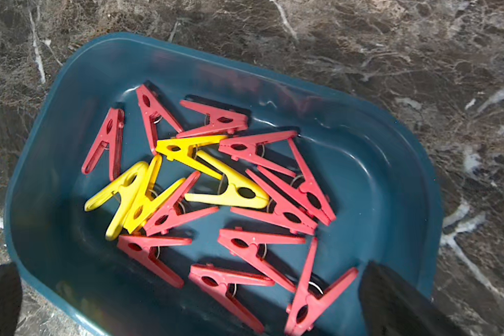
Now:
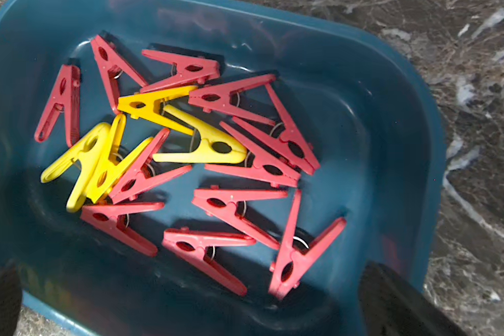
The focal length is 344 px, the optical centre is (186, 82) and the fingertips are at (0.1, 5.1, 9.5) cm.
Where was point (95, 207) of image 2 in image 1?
[130, 237]
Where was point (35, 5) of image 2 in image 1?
[94, 58]
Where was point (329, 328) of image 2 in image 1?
out of view
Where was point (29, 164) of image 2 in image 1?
[75, 193]
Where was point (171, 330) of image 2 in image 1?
out of view
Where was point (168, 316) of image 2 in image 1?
out of view
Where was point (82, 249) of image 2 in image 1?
[117, 274]
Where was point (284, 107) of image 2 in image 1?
[304, 160]
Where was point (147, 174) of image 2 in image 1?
[178, 211]
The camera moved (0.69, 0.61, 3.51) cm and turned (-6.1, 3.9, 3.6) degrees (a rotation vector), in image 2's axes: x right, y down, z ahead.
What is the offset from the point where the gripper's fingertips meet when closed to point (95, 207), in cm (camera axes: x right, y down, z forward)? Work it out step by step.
In image 1: (130, 237)
Lens distortion: small
Without the rotation = (130, 237) rotated by (6.1, -3.9, -3.6) degrees = (117, 200)
Disparity in x = 117 - 95 = 22 px
Pixels from centre = 117 - 186 = -69 px
Depth = (focal length * move right - pixels from centre * move ahead) / disparity = (344 * 0.69 - (-69) * 3.51) / 22 = (237.36 - (-242.19)) / 22 = 479.55 / 22 = 21.8 cm
Right of the camera: about -5.8 cm
Down from the camera: about 7.3 cm
From the fingertips = (right, down, depth) - fingertips = (-5.8, 7.3, 21.8) - (0.1, 5.1, 9.5) = (-5.9, 2.2, 12.3) cm
Between the fingers? no
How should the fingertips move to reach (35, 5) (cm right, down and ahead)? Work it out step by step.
In image 1: (94, 58)
Lens distortion: small
Without the rotation = (94, 58) rotated by (6.1, -3.9, -3.6) degrees = (65, 27)
Disparity in x = 65 - 35 = 30 px
Pixels from centre = 65 - 186 = -121 px
Depth = (focal length * move right - pixels from centre * move ahead) / disparity = (344 * 0.69 - (-121) * 3.51) / 30 = (237.36 - (-424.71)) / 30 = 662.07 / 30 = 22.1 cm
Right of the camera: about -9.7 cm
Down from the camera: about -4.6 cm
From the fingertips = (right, down, depth) - fingertips = (-9.7, -4.6, 22.1) - (0.1, 5.1, 9.5) = (-9.8, -9.7, 12.6) cm
Between the fingers? no
